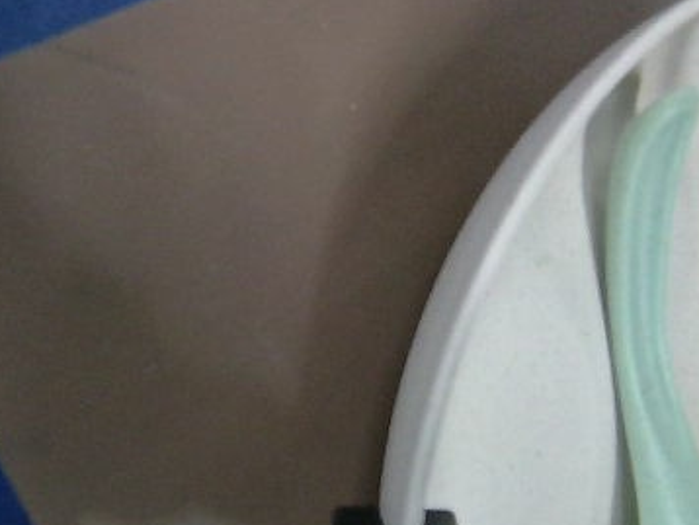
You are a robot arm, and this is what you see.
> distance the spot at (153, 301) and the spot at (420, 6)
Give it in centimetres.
7.8 centimeters
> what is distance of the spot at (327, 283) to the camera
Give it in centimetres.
17.1 centimeters
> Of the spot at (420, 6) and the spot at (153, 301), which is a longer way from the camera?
the spot at (420, 6)
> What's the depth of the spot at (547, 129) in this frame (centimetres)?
16.8 centimeters
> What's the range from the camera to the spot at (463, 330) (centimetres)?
15.9 centimeters
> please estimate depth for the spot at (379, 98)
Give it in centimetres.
17.4 centimeters
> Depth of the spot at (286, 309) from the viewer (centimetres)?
16.6 centimeters
